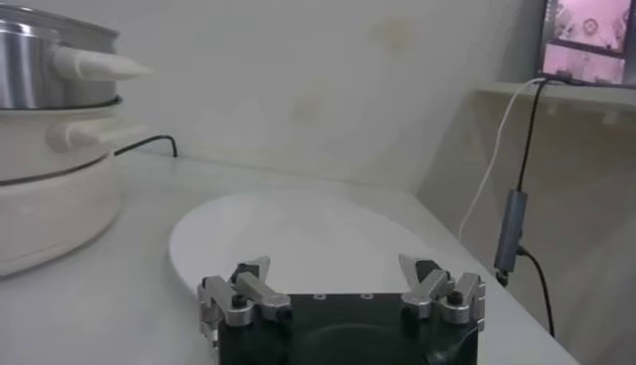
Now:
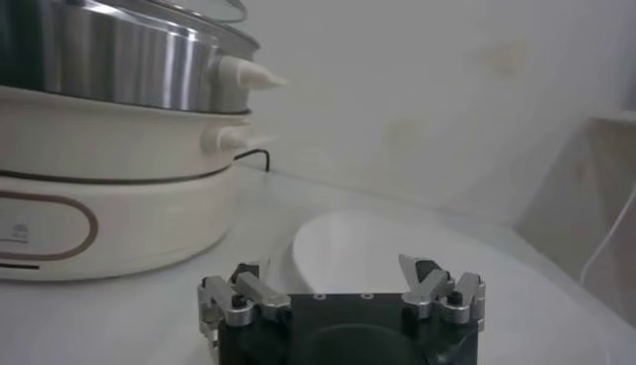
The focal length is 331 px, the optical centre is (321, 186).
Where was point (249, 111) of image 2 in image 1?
[119, 100]
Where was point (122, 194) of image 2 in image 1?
out of view
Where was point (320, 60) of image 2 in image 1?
[217, 39]
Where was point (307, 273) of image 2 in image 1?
[184, 256]
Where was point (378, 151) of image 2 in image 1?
[284, 129]
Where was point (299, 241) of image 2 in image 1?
[184, 226]
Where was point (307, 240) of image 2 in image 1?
[194, 224]
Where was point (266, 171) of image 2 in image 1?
[174, 156]
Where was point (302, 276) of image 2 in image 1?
[176, 260]
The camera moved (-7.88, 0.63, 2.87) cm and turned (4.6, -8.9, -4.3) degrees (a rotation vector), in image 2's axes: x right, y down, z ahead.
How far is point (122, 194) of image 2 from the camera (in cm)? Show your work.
Same point in image 1: out of view, so can't triangulate
Estimated depth: about 25.3 cm
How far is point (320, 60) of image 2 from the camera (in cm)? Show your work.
Same point in image 1: (217, 39)
Lens distortion: small
Corrected for the turn = (217, 39) rotated by (-4.6, 8.9, 4.3) degrees = (283, 69)
Parallax in x = 283 - 320 = -37 px
Pixels from centre = 283 - 321 = -38 px
Depth = (focal length * move right - pixels from centre * move ahead) / parallax = (331 * (-7.88) - (-38) * 2.87) / (-37) = (-2608.28 - (-109.06)) / (-37) = -2499.22 / (-37) = 67.5 cm
